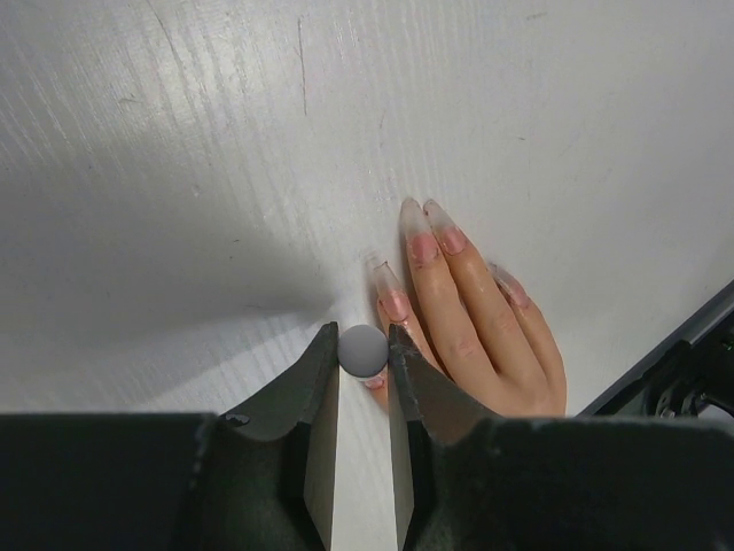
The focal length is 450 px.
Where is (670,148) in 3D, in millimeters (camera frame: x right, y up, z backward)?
(169, 75, -250)

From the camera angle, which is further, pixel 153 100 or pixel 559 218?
pixel 559 218

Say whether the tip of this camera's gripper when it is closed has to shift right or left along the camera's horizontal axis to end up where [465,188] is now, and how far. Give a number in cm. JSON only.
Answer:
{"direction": "right", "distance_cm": 3.9}

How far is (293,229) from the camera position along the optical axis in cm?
14.0

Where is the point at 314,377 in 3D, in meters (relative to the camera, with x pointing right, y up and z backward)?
(-0.012, -0.021, -0.099)

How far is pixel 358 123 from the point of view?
0.139 m

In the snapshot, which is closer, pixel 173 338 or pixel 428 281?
pixel 173 338

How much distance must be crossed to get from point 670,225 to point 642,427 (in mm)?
313

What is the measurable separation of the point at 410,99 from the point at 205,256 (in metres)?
0.081

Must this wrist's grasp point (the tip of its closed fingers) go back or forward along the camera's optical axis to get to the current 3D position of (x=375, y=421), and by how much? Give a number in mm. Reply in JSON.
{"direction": "forward", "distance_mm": 50}

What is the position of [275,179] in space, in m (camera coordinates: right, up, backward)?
(-0.027, 0.030, -0.131)

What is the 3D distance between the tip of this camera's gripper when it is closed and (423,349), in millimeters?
37

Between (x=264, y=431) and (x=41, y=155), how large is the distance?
0.269ft

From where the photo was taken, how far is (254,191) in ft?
0.423

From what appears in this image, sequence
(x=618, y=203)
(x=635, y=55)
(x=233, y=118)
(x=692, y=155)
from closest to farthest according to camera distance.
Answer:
(x=233, y=118), (x=635, y=55), (x=618, y=203), (x=692, y=155)

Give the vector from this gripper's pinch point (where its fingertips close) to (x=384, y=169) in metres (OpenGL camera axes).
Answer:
(0.007, 0.055, -0.001)

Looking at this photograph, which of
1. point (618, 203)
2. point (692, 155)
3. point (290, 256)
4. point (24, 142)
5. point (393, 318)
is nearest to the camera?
point (24, 142)

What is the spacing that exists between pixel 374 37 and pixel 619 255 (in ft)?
0.684

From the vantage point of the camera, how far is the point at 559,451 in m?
0.032

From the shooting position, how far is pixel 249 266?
5.40 inches

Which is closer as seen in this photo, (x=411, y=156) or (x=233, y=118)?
(x=233, y=118)

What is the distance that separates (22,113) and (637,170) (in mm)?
263

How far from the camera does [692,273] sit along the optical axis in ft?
1.134

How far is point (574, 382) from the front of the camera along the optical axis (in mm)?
302

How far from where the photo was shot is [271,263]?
14.1 cm

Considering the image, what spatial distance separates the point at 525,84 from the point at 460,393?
0.133m

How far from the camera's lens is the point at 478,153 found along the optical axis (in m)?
0.171
